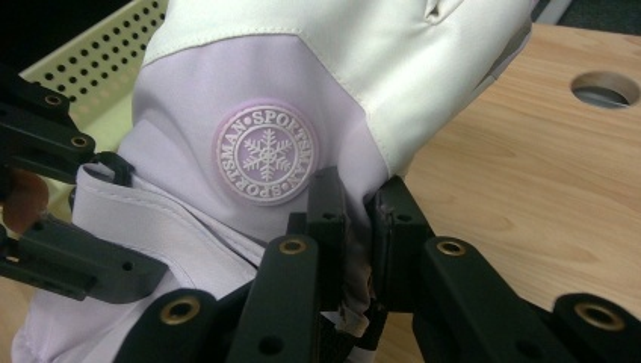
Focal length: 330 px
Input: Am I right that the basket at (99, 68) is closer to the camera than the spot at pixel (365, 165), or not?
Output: no
